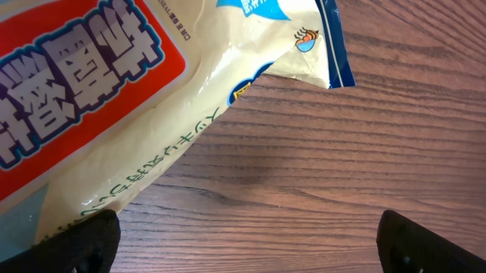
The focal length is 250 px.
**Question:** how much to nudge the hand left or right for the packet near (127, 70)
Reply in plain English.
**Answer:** The horizontal offset in the image from the tool tip to the packet near (127, 70) is 3.3 centimeters left.

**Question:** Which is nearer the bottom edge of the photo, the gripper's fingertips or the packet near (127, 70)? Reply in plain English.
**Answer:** The gripper's fingertips are closer to the bottom edge than the packet near (127, 70).

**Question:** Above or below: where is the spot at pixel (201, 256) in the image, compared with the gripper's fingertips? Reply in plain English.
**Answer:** In the image, the spot at pixel (201, 256) is below the gripper's fingertips.

